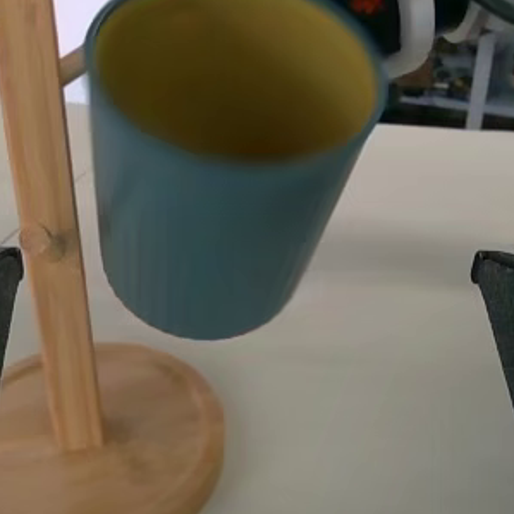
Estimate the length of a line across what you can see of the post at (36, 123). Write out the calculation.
Physical span ≈ 1.9 cm
Edges: (6, 128), (64, 119)
Apparent span = √((64 - 6)² + (128 - 119)²) = 59 px
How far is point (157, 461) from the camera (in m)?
0.29
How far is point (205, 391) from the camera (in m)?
0.32
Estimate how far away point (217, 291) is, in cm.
20.9
